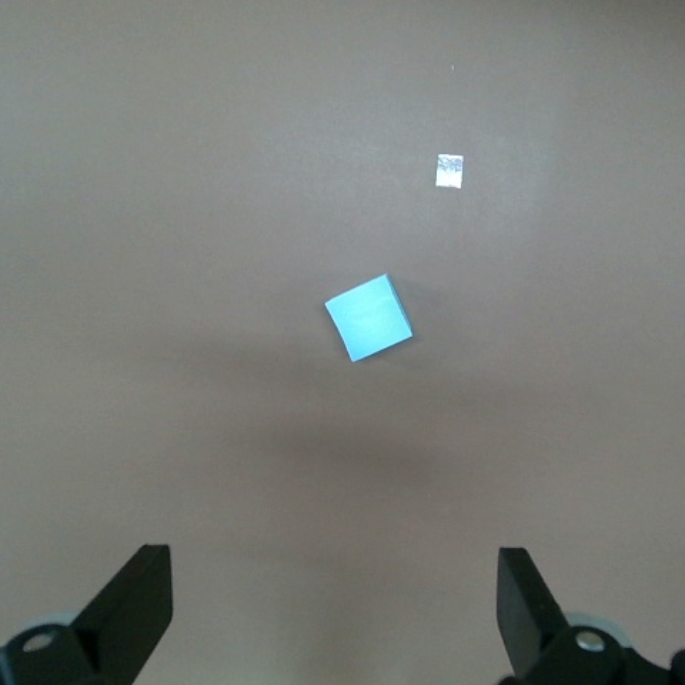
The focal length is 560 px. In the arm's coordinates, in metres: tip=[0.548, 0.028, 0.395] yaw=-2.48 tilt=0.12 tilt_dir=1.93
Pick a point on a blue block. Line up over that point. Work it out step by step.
Blue block: pixel (370, 317)
Spot straight below the gripper: (373, 340)
Error right in the picture ≈ -0.003 m
Error up in the picture ≈ 0.021 m
Picture right, in the arm's axes = (cos(yaw), sin(yaw)) = (cos(-2.48), sin(-2.48)) = (-0.789, -0.614)
Picture up, in the arm's axes = (-sin(yaw), cos(yaw)) = (0.614, -0.789)
Move = error right × picture right + error up × picture up = -0.003 × (-0.789, -0.614) + 0.021 × (0.614, -0.789) = (0.015, -0.015) m
Goal = tip + move = (0.548, 0.028) + (0.015, -0.015) = (0.563, 0.013) m
Distance to move = √(0.015² + (-0.015)²) = 0.021 m
Lined up already (within 0.02 m)? 0.021 ≥ 0.02, so no
